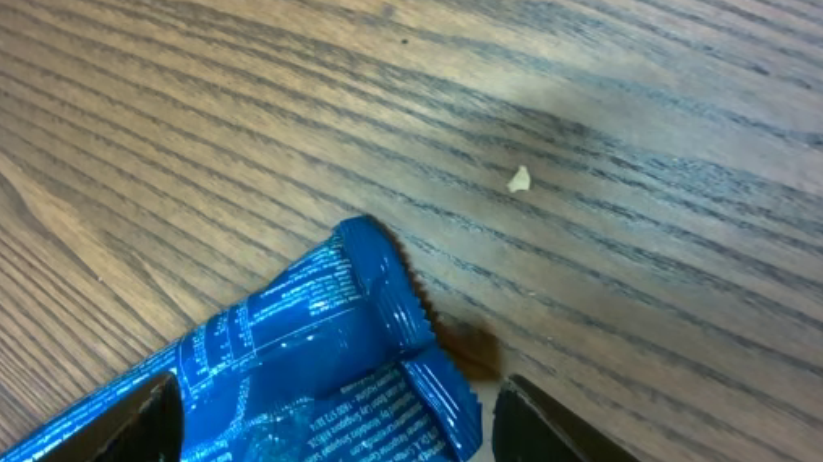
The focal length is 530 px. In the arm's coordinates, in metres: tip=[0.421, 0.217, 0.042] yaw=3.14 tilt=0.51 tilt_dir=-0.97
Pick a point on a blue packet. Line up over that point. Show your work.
Blue packet: pixel (331, 328)
Spot straight below the gripper: (371, 360)
Error right in the image ≈ -0.010 m
Error up in the image ≈ 0.006 m
Image right, in the arm's axes = (cos(yaw), sin(yaw)) = (cos(3.14), sin(3.14)) = (-1.000, 0.002)
Image up, in the arm's axes = (-sin(yaw), cos(yaw)) = (-0.002, -1.000)
Move = error right × image right + error up × image up = -0.010 × (-1.000, 0.002) + 0.006 × (-0.002, -1.000) = (0.010, -0.006) m
New position = tip + move = (0.421, 0.217) + (0.010, -0.006) = (0.431, 0.211) m
Length of the move = √(0.010² + (-0.006)²) = 0.012 m
Already lined up (within 0.02 m)? 0.012 < 0.02, so yes
